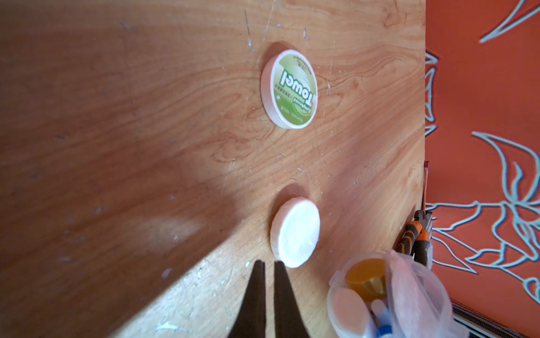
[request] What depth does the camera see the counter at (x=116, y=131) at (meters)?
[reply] 0.074 m
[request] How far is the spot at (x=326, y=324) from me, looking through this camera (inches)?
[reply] 7.5 in
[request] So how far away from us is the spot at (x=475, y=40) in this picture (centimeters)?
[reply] 34.8 cm
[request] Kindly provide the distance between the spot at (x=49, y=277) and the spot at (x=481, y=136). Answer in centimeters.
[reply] 60.7 cm
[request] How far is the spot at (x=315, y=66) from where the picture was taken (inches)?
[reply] 5.8 in
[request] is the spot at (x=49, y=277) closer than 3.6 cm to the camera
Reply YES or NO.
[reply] NO
